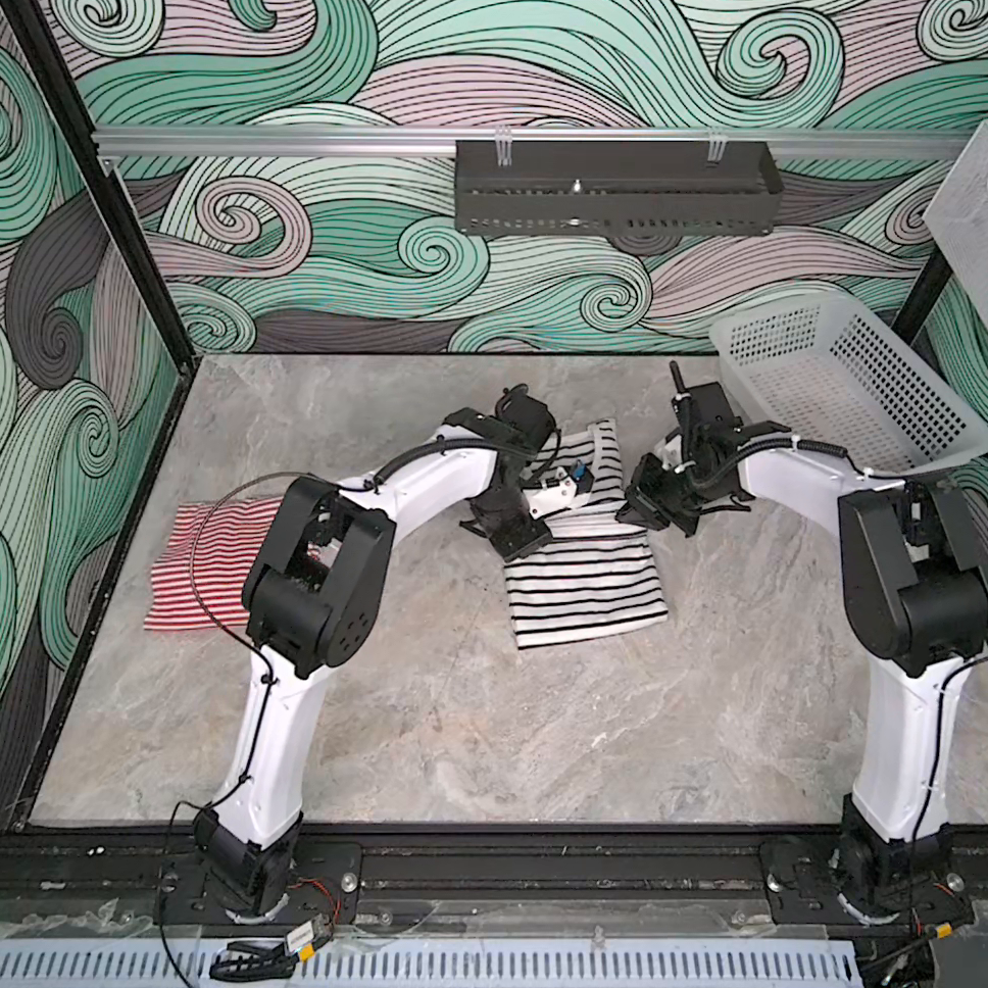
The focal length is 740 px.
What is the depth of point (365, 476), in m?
0.609
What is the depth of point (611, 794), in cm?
81.0
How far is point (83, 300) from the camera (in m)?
0.986
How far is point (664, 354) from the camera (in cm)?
125.2
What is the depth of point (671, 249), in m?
1.132
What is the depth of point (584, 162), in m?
0.967
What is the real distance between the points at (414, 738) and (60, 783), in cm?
38.5
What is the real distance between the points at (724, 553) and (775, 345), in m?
0.383
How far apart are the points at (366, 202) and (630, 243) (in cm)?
39.4
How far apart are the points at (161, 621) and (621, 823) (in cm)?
59.8
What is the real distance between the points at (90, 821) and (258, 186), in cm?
80.1
